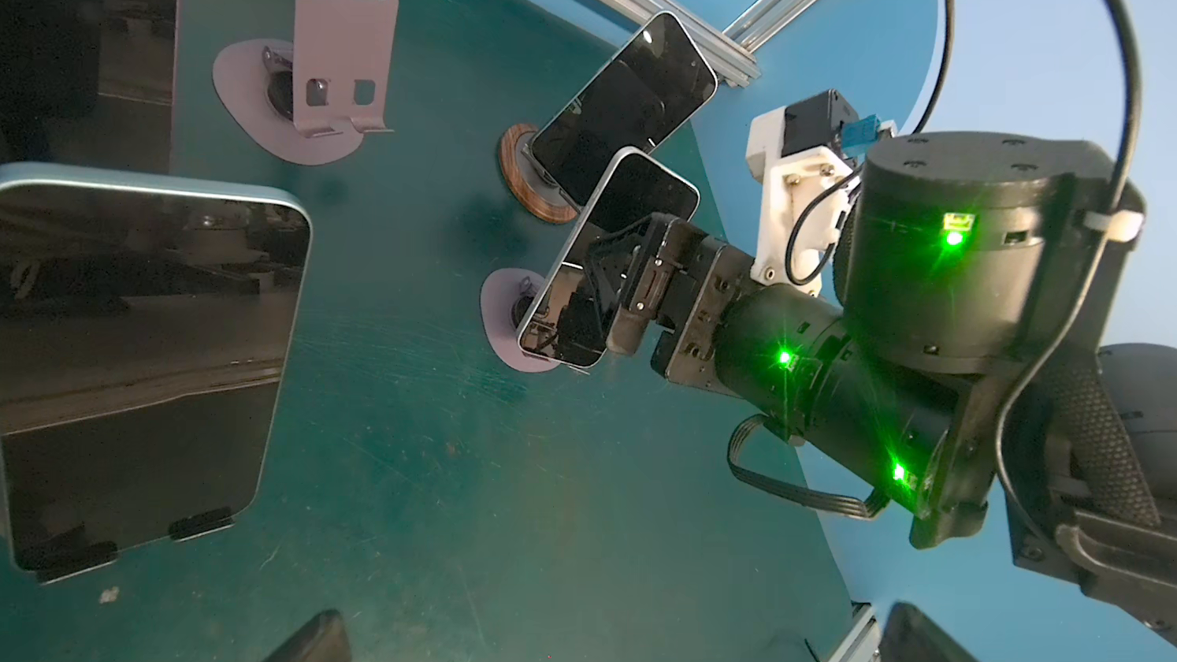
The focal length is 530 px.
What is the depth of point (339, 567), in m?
0.276
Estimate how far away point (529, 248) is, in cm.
44.4
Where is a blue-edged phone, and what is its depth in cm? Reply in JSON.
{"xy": [135, 289], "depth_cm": 14.3}
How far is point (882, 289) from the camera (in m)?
0.164
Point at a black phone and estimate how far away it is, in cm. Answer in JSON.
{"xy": [655, 83], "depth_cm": 38.9}
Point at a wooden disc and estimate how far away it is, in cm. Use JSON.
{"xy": [551, 210], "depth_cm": 46.2}
